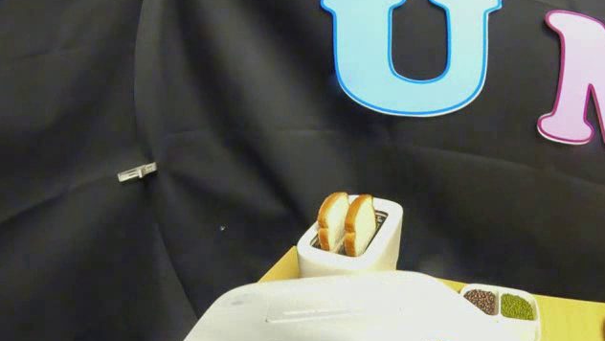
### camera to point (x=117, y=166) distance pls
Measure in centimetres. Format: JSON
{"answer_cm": 66.3}

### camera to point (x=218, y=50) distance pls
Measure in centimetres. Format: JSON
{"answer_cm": 62.8}

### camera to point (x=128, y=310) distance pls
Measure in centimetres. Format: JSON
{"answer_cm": 66.1}

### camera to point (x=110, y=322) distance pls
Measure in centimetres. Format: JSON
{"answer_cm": 60.6}

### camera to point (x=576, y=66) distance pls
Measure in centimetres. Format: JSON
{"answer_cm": 34.4}

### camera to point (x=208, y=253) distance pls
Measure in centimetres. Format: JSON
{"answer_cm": 79.6}

